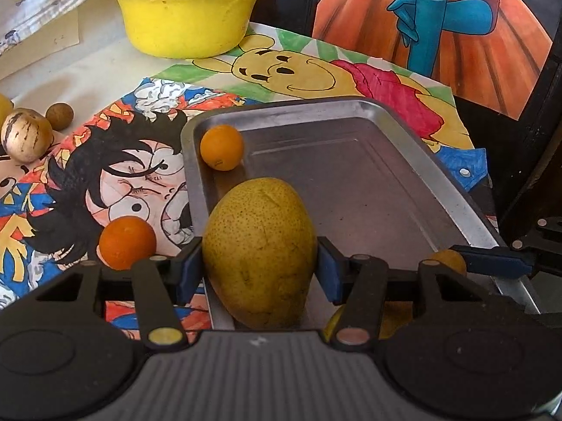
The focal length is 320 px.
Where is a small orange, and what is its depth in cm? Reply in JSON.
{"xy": [222, 147], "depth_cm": 23.2}
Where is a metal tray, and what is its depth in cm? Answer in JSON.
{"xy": [364, 177], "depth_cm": 25.0}
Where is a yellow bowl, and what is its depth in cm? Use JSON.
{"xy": [188, 17], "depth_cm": 33.3}
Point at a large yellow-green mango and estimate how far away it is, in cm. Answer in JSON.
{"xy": [261, 251], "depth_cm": 11.9}
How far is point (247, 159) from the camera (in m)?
0.257
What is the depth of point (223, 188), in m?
0.230
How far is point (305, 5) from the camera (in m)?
0.681
